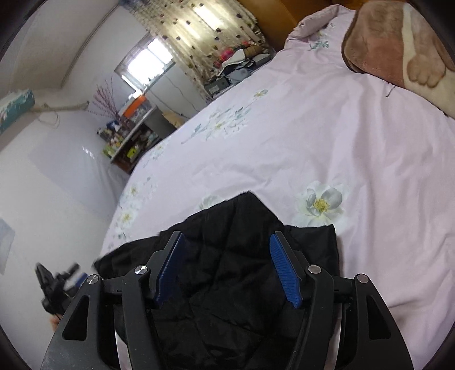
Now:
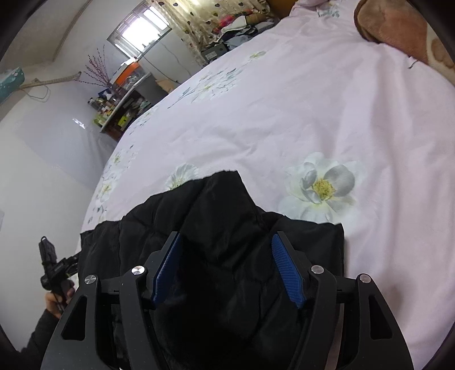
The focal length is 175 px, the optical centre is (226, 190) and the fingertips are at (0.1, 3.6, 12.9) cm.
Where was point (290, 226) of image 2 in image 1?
[296, 233]
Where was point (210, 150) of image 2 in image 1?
[233, 183]
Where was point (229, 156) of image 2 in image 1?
[250, 187]
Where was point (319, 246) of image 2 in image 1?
[316, 246]
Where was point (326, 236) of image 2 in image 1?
[321, 236]
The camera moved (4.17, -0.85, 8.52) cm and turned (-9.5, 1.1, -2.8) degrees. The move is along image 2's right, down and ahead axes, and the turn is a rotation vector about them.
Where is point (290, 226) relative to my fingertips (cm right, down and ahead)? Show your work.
Same point in image 1: (296, 233)
Lens distortion: too large to triangulate
Depth ~ 14.3 cm
Right of the camera ~ 5.6 cm
Down from the camera ~ 3.1 cm
From the fingertips = (right, down, depth) - fingertips = (5.6, 3.1, 14.3) - (0.1, 3.6, 12.9) = (5.5, -0.5, 1.4) cm
Between the fingers? no
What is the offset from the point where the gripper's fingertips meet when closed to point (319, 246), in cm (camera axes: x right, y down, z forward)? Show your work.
Same point in image 1: (316, 246)
Lens distortion: too large to triangulate
Depth ~ 12.1 cm
Right of the camera ~ 7.4 cm
Down from the camera ~ 4.4 cm
From the fingertips = (right, down, depth) - fingertips = (7.4, 4.4, 12.1) - (0.1, 3.6, 12.9) = (7.3, 0.8, -0.8) cm
Between the fingers? no
